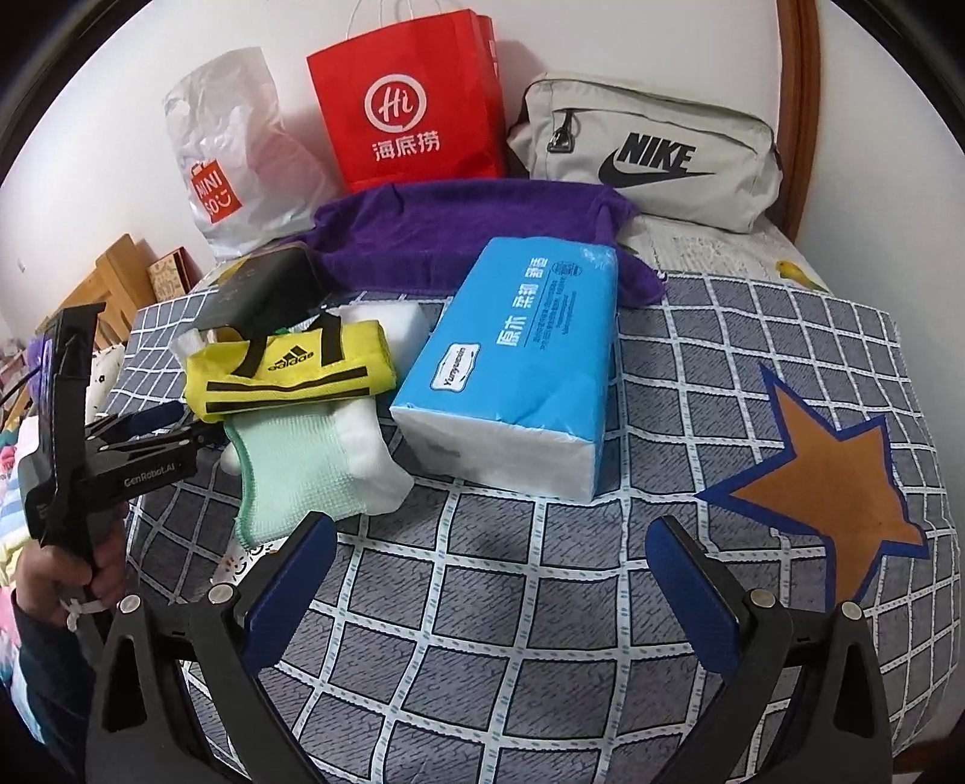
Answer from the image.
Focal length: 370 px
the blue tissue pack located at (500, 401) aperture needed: 8.4 cm.
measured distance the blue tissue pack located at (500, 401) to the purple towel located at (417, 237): 29.8 cm.
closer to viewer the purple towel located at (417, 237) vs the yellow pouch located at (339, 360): The yellow pouch.
